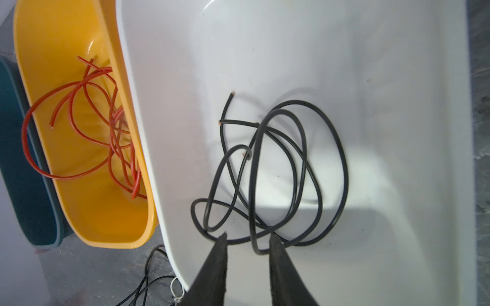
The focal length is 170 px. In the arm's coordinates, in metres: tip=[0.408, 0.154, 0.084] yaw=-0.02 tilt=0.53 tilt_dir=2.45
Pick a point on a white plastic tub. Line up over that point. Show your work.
White plastic tub: pixel (373, 59)
Where the gripper would land: (277, 196)
Error right in the picture ≈ 0.061 m
Error up in the picture ≈ 0.099 m
Picture right, in the arm's axes = (cos(yaw), sin(yaw)) = (cos(-0.02), sin(-0.02)) = (1.000, -0.020)
Picture up, in the arm's axes = (-sin(yaw), cos(yaw)) = (0.020, 1.000)
Move = error right × picture right + error up × picture up = 0.061 × (1.000, -0.020) + 0.099 × (0.020, 1.000) = (0.063, 0.098) m
Goal = tip + move = (0.408, 0.154) + (0.063, 0.098) = (0.471, 0.252) m
Distance to move = √(0.063² + 0.098²) = 0.117 m
Lined up already (within 0.02 m)? 0.117 ≥ 0.02, so no
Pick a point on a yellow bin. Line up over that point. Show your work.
Yellow bin: pixel (62, 30)
Where the gripper would land: (277, 196)
Error right in the picture ≈ -0.246 m
Error up in the picture ≈ 0.160 m
Picture right, in the arm's axes = (cos(yaw), sin(yaw)) = (cos(-0.02), sin(-0.02)) = (1.000, -0.020)
Picture up, in the arm's axes = (-sin(yaw), cos(yaw)) = (0.020, 1.000)
Move = error right × picture right + error up × picture up = -0.246 × (1.000, -0.020) + 0.160 × (0.020, 1.000) = (-0.243, 0.165) m
Goal = tip + move = (0.408, 0.154) + (-0.243, 0.165) = (0.165, 0.319) m
Distance to move = √((-0.243)² + 0.165²) = 0.294 m
Lined up already (within 0.02 m)? 0.294 ≥ 0.02, so no
